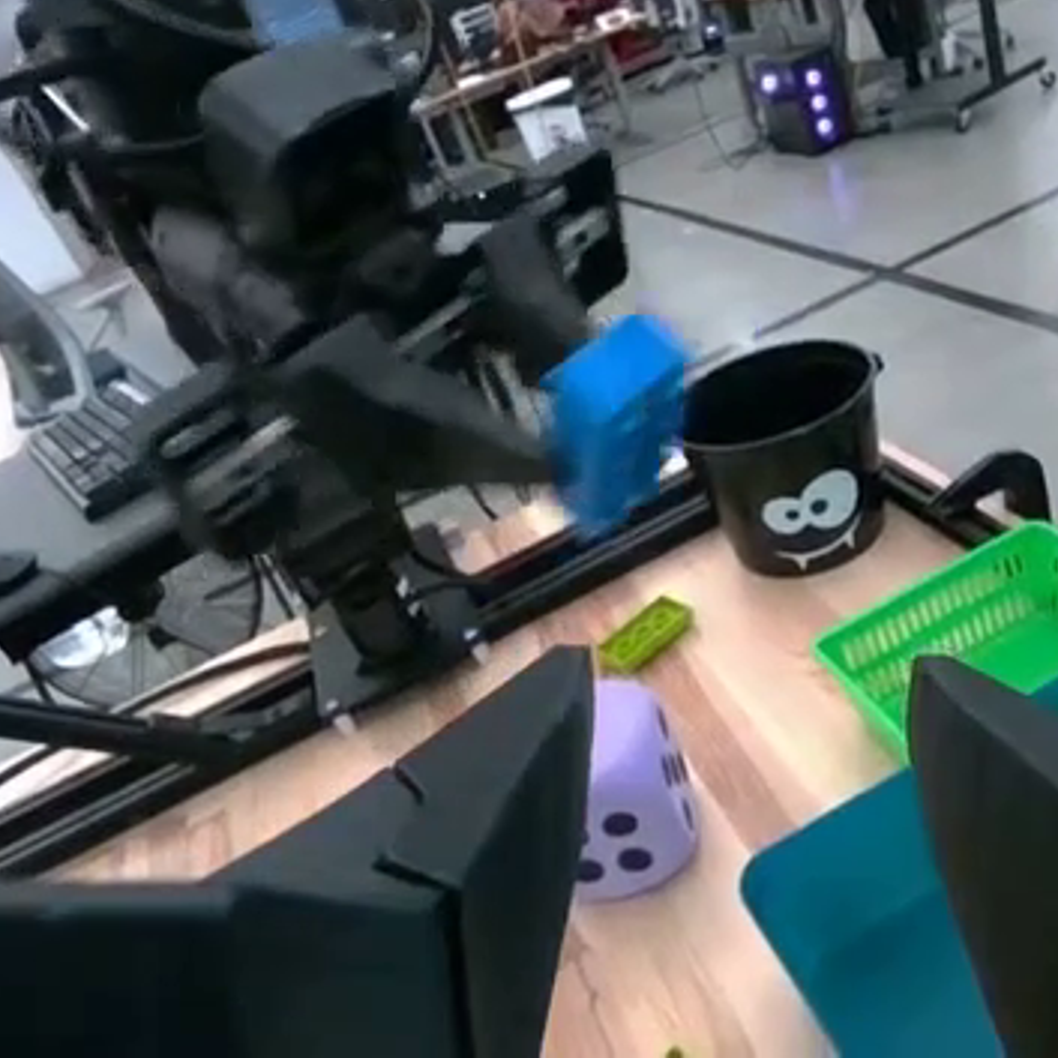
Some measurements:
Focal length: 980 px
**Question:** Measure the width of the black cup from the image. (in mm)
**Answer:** around 124 mm

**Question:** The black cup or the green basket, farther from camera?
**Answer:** the black cup

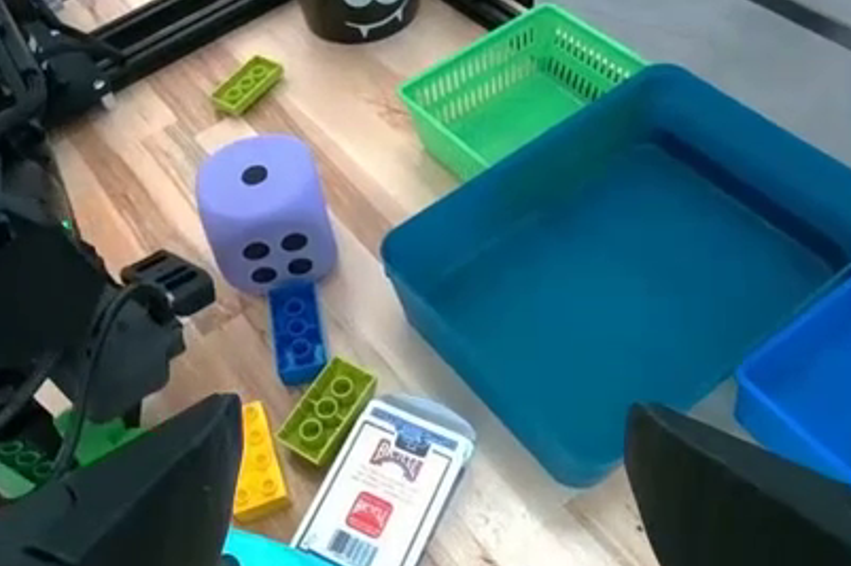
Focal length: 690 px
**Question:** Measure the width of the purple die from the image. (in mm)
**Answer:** around 76 mm

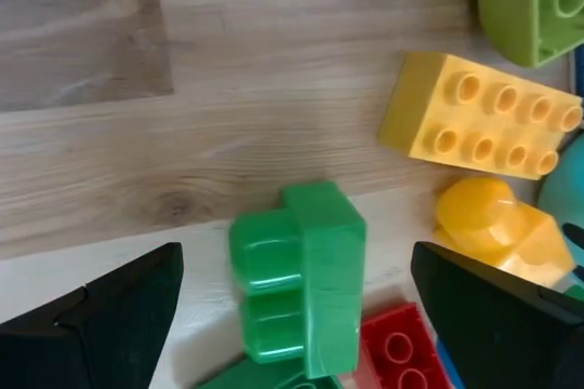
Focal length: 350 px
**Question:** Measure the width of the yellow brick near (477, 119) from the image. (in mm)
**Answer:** around 31 mm

